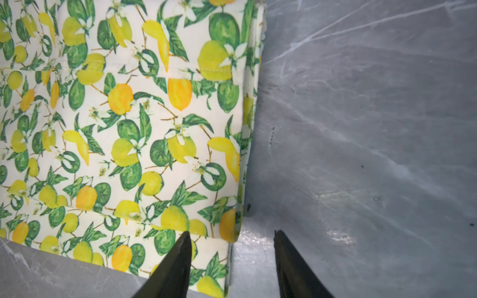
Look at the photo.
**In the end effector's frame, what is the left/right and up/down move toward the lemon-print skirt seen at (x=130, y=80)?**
8.1 cm left, 7.2 cm up

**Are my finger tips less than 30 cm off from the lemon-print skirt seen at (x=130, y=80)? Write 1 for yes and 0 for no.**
1

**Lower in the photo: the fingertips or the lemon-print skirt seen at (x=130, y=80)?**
the fingertips

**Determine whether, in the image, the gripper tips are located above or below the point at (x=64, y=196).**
below

